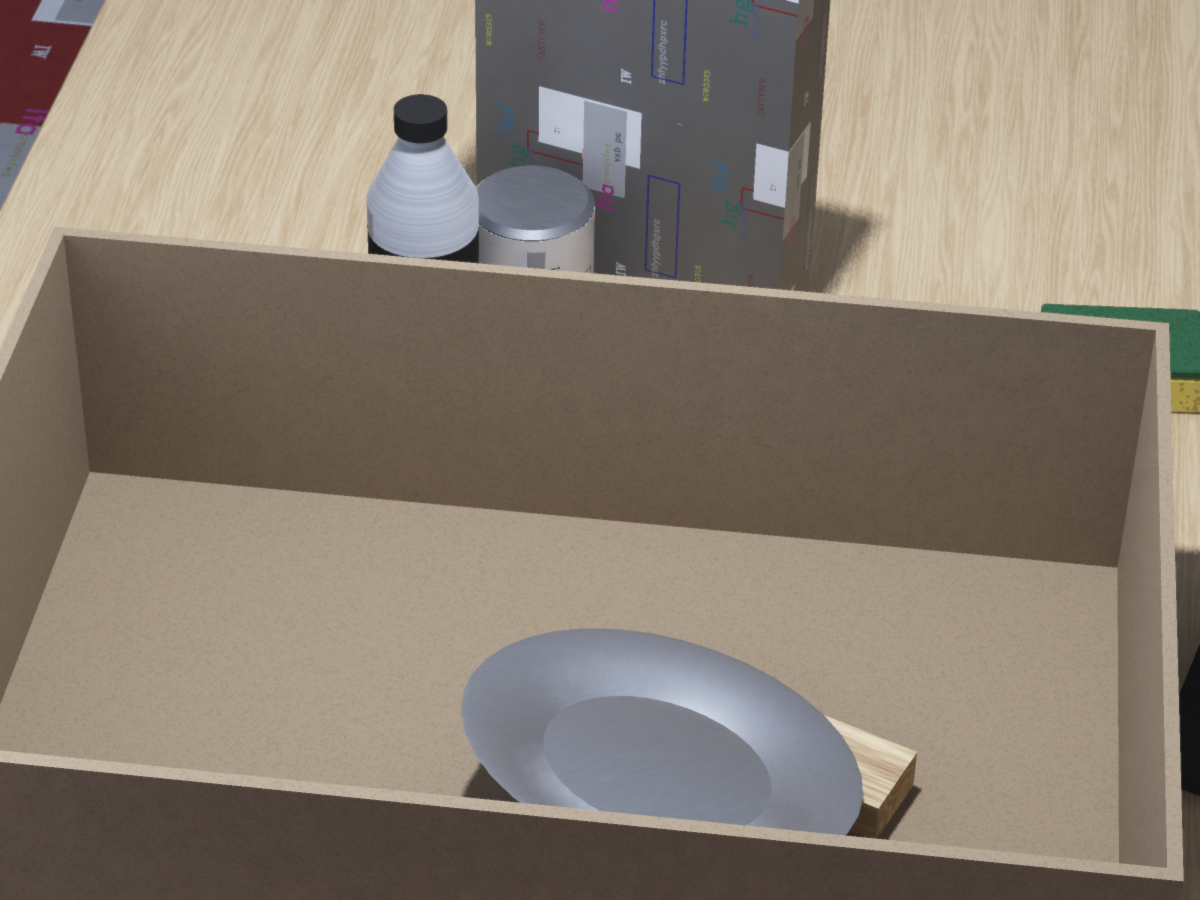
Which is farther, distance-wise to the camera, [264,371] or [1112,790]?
[264,371]

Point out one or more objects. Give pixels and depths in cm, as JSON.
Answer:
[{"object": "plate", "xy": [657, 733], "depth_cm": 161.0}]

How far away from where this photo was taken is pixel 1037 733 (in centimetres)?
167.2

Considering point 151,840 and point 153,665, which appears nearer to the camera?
point 151,840

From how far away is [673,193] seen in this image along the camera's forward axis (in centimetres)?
187.1

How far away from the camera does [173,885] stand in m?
1.447

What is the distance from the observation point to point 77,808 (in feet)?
4.666

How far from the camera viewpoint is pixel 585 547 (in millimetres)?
1780

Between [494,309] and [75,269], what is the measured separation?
23.1cm

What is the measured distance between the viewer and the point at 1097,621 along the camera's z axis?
5.707 feet

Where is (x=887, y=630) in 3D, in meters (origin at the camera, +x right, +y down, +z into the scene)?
(0.157, 0.098, 1.731)

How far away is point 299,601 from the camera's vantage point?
5.712 ft

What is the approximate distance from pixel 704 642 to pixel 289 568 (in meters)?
0.236

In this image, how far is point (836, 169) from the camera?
2.077m

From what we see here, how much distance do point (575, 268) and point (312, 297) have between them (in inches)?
7.70

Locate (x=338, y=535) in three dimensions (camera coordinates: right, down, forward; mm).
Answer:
(-147, 48, 1784)

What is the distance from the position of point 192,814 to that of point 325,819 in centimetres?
6.1

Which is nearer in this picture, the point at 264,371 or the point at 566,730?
the point at 566,730
